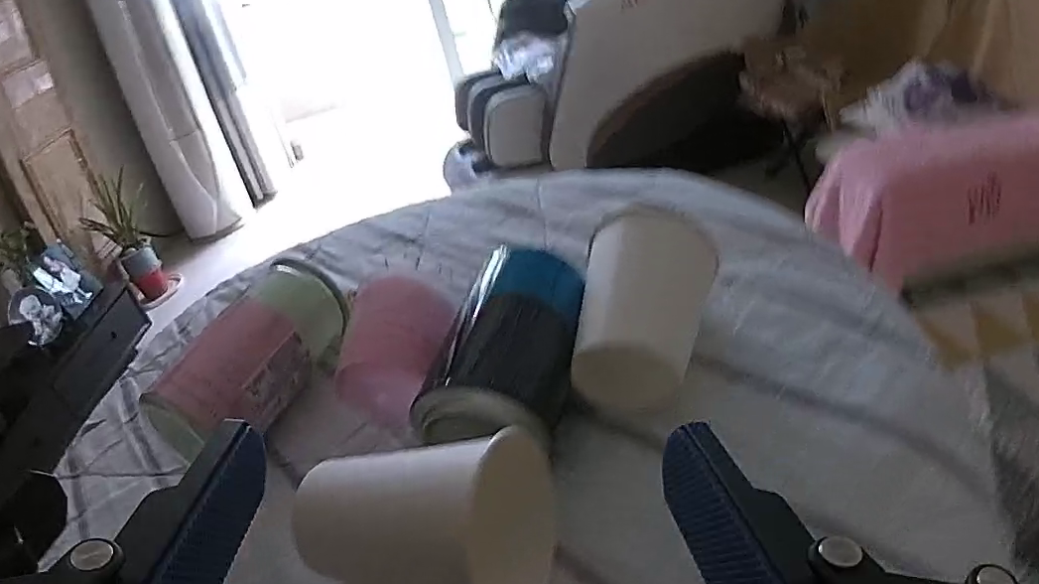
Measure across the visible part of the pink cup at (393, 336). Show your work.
Actual span ≈ 7.8 cm
Edge pixels: (360, 411), (419, 279)
Span in the image = √((419 − 360)² + (411 − 279)²) = 145 px
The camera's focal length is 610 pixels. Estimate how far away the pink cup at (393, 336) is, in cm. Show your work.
Distance = focal length × actual span ÷ span in the image = 610 × 7.8 ÷ 145 = 32.8 cm
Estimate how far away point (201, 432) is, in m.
0.288
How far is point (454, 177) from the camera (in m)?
2.085
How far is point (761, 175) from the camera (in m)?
1.804
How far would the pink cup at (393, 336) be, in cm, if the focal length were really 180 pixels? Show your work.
Distance = focal length × actual span ÷ span in the image = 180 × 7.8 ÷ 145 = 9.7 cm
